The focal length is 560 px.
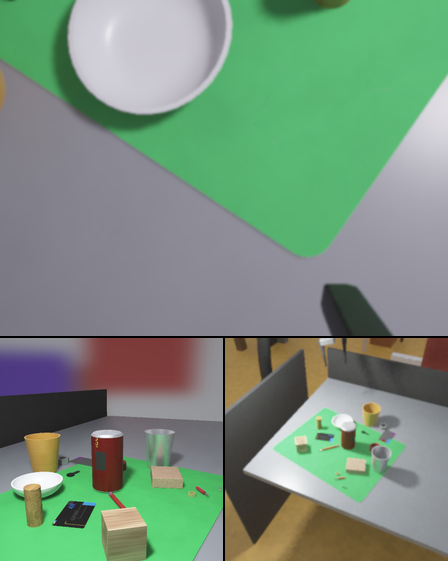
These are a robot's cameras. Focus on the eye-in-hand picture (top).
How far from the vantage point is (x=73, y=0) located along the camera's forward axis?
1.246ft

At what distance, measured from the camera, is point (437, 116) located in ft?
1.18

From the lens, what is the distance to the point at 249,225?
0.36 m

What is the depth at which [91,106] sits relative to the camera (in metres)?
0.37

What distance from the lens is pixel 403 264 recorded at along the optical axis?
352mm

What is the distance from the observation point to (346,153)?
14.10 inches
